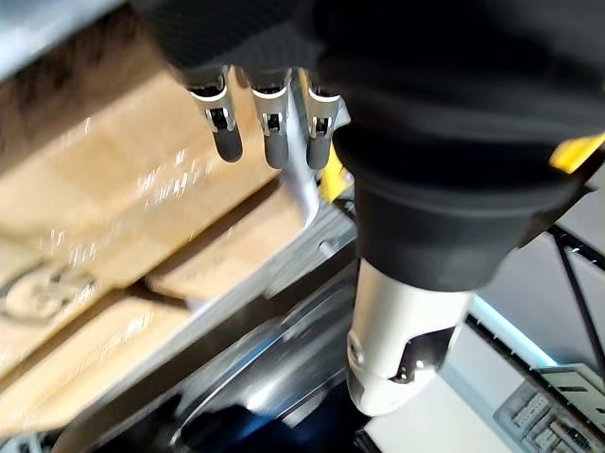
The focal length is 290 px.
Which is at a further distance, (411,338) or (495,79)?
(411,338)

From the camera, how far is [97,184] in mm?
191

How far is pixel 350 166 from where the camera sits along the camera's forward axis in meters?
0.071

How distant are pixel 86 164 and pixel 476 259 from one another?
0.216 m

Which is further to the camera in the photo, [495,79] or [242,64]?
[242,64]

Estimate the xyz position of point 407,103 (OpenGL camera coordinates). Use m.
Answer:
(0.019, 0.025, -0.055)

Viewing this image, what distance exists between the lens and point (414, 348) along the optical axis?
0.292 feet

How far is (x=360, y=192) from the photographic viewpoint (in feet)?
0.247

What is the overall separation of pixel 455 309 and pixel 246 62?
84 mm

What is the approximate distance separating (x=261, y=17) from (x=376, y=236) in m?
0.058

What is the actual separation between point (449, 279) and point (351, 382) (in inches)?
2.90

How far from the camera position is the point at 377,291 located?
8.3cm

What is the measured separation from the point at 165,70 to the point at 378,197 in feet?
0.570

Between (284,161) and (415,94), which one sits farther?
(284,161)

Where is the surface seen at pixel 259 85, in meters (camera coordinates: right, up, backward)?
(-0.022, 0.065, -0.125)

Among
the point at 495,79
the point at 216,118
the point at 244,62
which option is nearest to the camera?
the point at 495,79

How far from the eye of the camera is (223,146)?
0.520 ft

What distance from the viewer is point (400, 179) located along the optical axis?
6.2cm

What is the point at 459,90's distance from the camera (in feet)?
0.162

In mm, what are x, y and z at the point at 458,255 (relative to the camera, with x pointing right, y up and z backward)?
(35, -5, -67)

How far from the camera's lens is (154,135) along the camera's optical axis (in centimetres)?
19.2

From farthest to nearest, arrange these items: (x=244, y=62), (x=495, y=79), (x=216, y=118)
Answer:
(x=216, y=118), (x=244, y=62), (x=495, y=79)
